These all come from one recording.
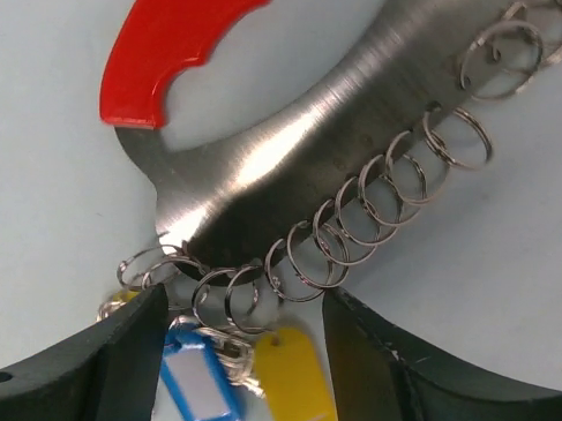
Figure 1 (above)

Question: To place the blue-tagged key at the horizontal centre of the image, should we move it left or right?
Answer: right

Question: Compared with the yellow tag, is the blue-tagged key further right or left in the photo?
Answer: left

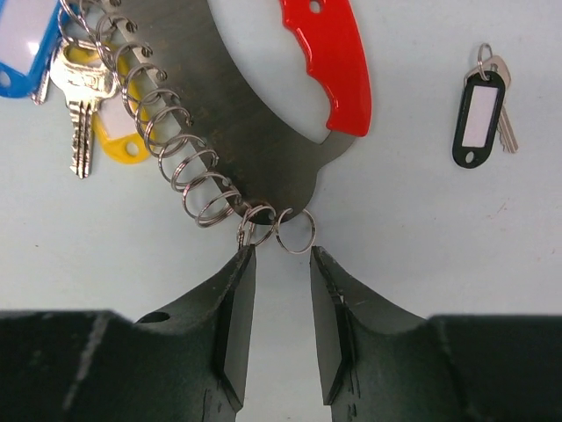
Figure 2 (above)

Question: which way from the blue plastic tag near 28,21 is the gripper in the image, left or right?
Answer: right

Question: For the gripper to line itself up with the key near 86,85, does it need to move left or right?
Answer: left

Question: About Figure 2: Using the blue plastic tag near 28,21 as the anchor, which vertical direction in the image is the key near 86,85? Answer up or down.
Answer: down

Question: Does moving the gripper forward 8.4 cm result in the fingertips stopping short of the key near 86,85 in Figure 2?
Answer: no

